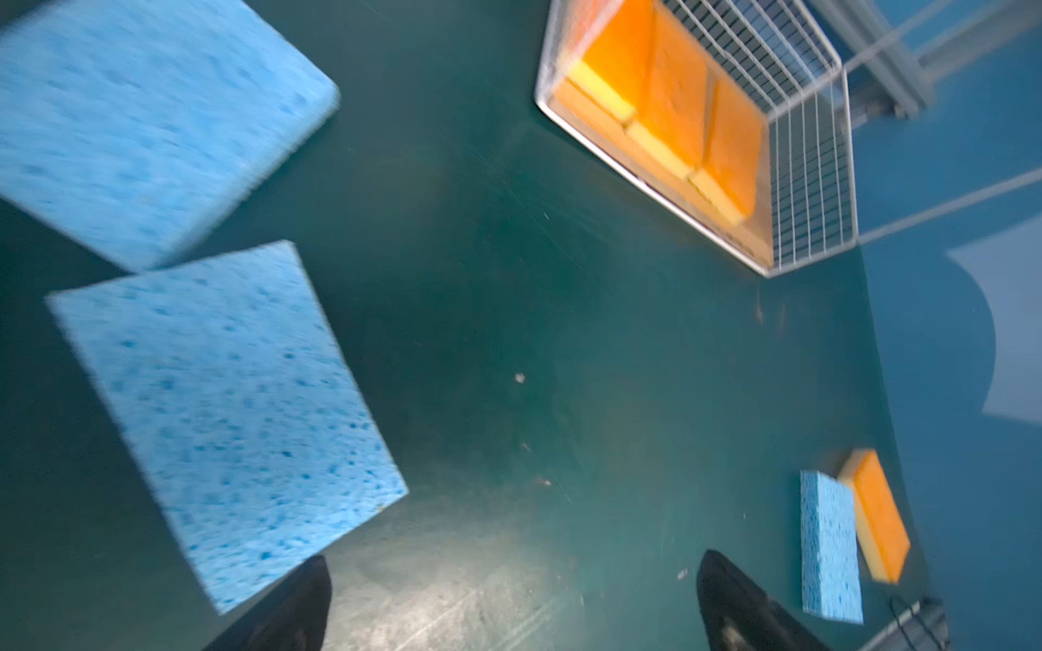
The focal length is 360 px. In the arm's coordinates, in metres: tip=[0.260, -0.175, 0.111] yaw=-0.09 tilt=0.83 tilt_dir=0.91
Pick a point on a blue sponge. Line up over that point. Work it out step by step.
Blue sponge: at (226, 405)
Going straight down, the gripper lands at: (412, 489)
Offset right in the picture ≈ -0.077 m
Offset up in the picture ≈ 0.037 m
Picture right, in the arm's axes = (cos(yaw), sin(yaw)) = (cos(-0.09), sin(-0.09)) = (0.996, -0.090)
Picture up, in the arm's axes = (-sin(yaw), cos(yaw)) = (0.090, 0.996)
Move = offset right × picture right + offset up × picture up = -0.077 × (0.996, -0.090) + 0.037 × (0.090, 0.996) = (-0.073, 0.044) m
New position = tip + move = (0.260, -0.175) + (-0.073, 0.044) = (0.187, -0.131) m
Length of the move = √((-0.073)² + 0.044²) = 0.085 m
Lined up before the move (within 0.02 m)? 0.085 ≥ 0.02, so no
